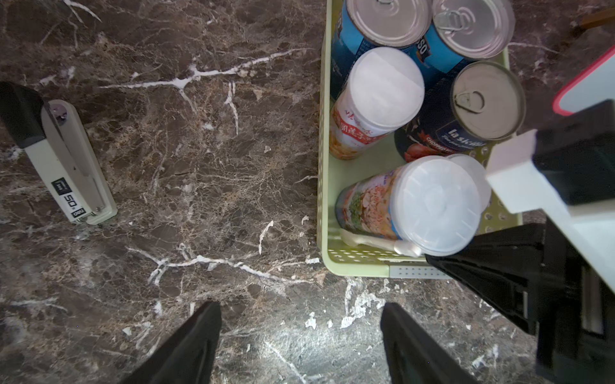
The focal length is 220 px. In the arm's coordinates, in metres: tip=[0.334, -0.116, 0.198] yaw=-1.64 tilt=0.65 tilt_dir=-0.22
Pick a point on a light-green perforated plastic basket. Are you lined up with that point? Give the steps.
Light-green perforated plastic basket: at (353, 267)
Where the gripper would land, going straight down: (284, 260)
Offset right in the picture ≈ 0.061 m
Offset up in the picture ≈ 0.003 m
Picture right, in the arm's axes = (cos(yaw), sin(yaw)) = (cos(-1.64), sin(-1.64)) = (-0.069, -0.998)
Picture up, in the arm's axes = (-sin(yaw), cos(yaw)) = (0.998, -0.069)
Move = offset right × picture right + offset up × picture up = 0.061 × (-0.069, -0.998) + 0.003 × (0.998, -0.069) = (-0.001, -0.061) m
New position = tip + move = (0.334, -0.116) + (-0.001, -0.061) = (0.333, -0.177) m
Length of the move = √((-0.001)² + (-0.061)²) = 0.061 m
Lined up (within 0.02 m)? 0.061 ≥ 0.02, so no
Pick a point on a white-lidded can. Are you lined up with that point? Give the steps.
White-lidded can: at (379, 101)
Where the gripper would land, going straight down: (284, 260)
Offset right in the picture ≈ 0.073 m
Offset up in the picture ≈ 0.134 m
Picture right, in the arm's axes = (cos(yaw), sin(yaw)) = (cos(-1.64), sin(-1.64)) = (-0.069, -0.998)
Picture up, in the arm's axes = (-sin(yaw), cos(yaw)) = (0.998, -0.069)
Move = offset right × picture right + offset up × picture up = 0.073 × (-0.069, -0.998) + 0.134 × (0.998, -0.069) = (0.129, -0.082) m
New position = tip + move = (0.334, -0.116) + (0.129, -0.082) = (0.463, -0.198) m
Length of the move = √(0.129² + (-0.082)²) = 0.153 m
Lined up (within 0.02 m)? 0.153 ≥ 0.02, so no
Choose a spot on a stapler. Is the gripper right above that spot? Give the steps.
Stapler: at (77, 183)
Where the gripper would land, going straight down: (284, 260)
Offset right in the picture ≈ -0.223 m
Offset up in the picture ≈ 0.083 m
Picture right, in the arm's axes = (cos(yaw), sin(yaw)) = (cos(-1.64), sin(-1.64)) = (-0.069, -0.998)
Picture up, in the arm's axes = (-sin(yaw), cos(yaw)) = (0.998, -0.069)
Move = offset right × picture right + offset up × picture up = -0.223 × (-0.069, -0.998) + 0.083 × (0.998, -0.069) = (0.098, 0.217) m
New position = tip + move = (0.334, -0.116) + (0.098, 0.217) = (0.432, 0.101) m
Length of the move = √(0.098² + 0.217²) = 0.238 m
Lined up (within 0.02 m)? 0.238 ≥ 0.02, so no
